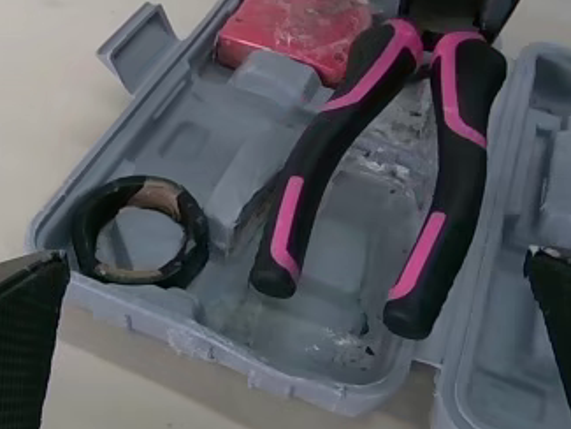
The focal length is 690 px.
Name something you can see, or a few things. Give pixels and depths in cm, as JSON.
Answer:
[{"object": "tape roll", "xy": [88, 247], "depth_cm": 20.9}, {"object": "red tape measure", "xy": [292, 25], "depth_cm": 29.4}, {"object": "open tool case", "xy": [213, 341], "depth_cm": 18.5}]

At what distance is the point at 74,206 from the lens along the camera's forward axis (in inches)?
8.62

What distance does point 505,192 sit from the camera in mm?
244

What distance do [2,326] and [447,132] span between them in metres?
0.14

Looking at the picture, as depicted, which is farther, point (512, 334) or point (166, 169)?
point (166, 169)

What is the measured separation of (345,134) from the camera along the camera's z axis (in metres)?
0.20

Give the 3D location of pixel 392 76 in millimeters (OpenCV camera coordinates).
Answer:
(32, -42, 212)

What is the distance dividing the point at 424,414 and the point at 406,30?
0.382 feet

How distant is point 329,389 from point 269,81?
0.448ft

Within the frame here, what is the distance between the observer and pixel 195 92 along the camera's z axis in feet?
0.89

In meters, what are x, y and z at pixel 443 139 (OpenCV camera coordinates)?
(0.043, -0.020, 0.192)

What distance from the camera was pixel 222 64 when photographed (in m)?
0.29

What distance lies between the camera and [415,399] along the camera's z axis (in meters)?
0.20

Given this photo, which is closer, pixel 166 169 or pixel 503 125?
pixel 166 169

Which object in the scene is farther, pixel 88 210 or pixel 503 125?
pixel 503 125

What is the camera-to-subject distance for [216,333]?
185 millimetres

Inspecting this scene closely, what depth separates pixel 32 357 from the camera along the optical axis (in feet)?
0.28
